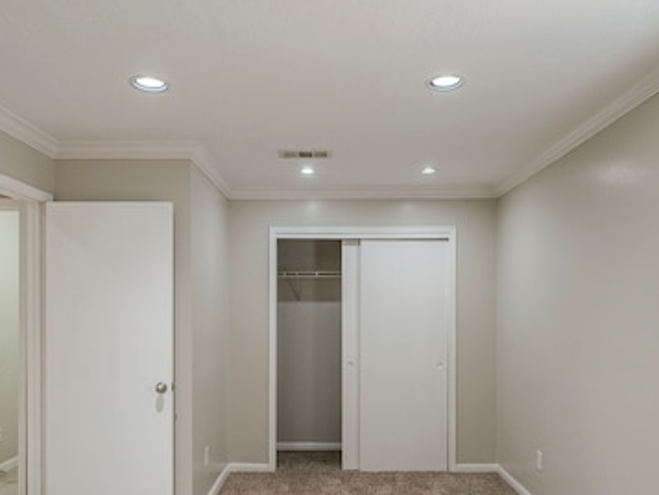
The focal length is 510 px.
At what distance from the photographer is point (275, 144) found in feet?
11.1

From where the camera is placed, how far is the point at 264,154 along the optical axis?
3582 millimetres

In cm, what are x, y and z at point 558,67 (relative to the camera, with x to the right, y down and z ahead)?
(98, -76, 231)

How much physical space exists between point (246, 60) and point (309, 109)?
62cm

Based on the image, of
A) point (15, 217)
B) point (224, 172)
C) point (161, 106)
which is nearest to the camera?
point (161, 106)

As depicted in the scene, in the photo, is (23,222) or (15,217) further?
(15,217)

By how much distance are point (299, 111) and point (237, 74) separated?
1.69ft

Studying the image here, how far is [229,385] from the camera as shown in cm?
444

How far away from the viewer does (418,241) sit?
4670 mm

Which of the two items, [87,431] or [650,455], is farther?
[87,431]

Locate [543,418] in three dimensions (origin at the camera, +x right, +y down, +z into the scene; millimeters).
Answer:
(1482, 1195, 3479)

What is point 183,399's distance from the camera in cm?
321

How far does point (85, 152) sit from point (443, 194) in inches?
114

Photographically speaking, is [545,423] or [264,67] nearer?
[264,67]

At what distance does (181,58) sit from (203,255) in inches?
67.6

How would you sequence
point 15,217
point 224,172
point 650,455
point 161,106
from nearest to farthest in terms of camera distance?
point 650,455
point 161,106
point 224,172
point 15,217

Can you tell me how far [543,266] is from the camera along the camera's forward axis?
362cm

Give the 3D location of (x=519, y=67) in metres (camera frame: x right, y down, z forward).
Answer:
(0.81, -0.76, 2.31)

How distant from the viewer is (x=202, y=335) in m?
3.54

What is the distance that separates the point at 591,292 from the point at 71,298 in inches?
122

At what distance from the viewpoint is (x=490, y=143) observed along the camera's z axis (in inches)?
133

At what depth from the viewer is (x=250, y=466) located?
4.40m

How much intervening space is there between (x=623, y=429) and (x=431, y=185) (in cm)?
257
